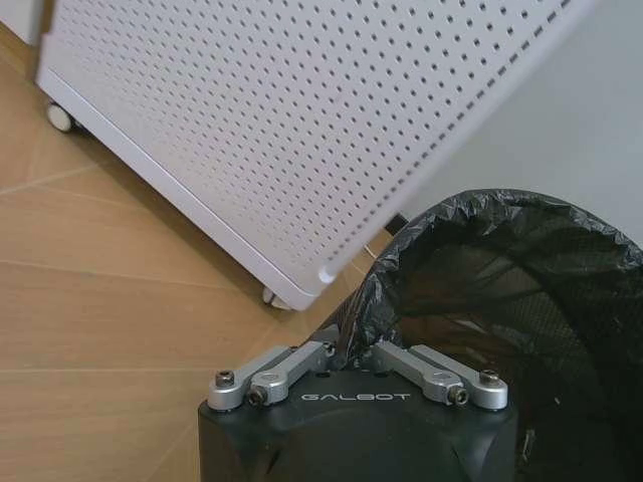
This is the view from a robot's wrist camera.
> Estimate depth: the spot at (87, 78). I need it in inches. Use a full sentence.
The spot at (87, 78) sits 22.5 inches from the camera.
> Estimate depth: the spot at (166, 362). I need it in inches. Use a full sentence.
The spot at (166, 362) sits 20.0 inches from the camera.
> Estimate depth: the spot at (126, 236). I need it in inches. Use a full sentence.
The spot at (126, 236) sits 23.4 inches from the camera.
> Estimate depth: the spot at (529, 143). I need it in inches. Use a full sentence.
The spot at (529, 143) sits 33.6 inches from the camera.
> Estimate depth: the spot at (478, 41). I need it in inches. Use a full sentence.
The spot at (478, 41) sits 14.8 inches from the camera.
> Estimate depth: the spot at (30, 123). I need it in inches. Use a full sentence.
The spot at (30, 123) sits 24.7 inches from the camera.
